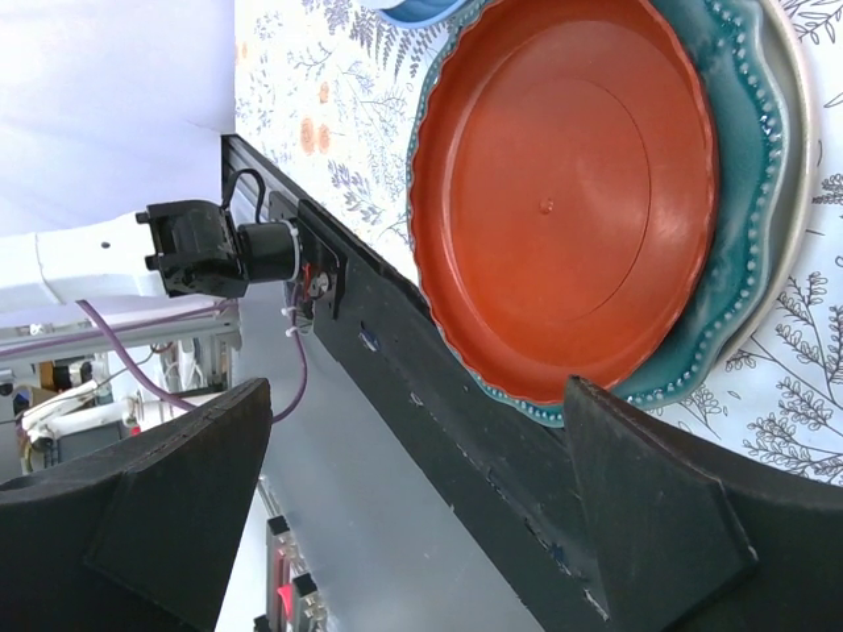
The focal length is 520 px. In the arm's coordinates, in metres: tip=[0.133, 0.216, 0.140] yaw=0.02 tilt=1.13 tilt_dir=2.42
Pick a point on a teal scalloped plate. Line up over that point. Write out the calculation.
Teal scalloped plate: pixel (718, 32)
Where the gripper would land: (631, 341)
Error right in the picture ≈ 0.024 m
Error up in the picture ≈ 0.104 m
Picture right, in the arm's axes = (cos(yaw), sin(yaw)) = (cos(0.02), sin(0.02)) = (1.000, 0.020)
Picture up, in the arm's axes = (-sin(yaw), cos(yaw)) = (-0.020, 1.000)
Move = error right × picture right + error up × picture up = 0.024 × (1.000, 0.020) + 0.104 × (-0.020, 1.000) = (0.022, 0.104) m
New position = tip + move = (0.133, 0.216) + (0.022, 0.104) = (0.155, 0.320) m
Length of the move = √(0.022² + 0.104²) = 0.106 m
Already lined up (within 0.02 m)? 0.106 ≥ 0.02, so no
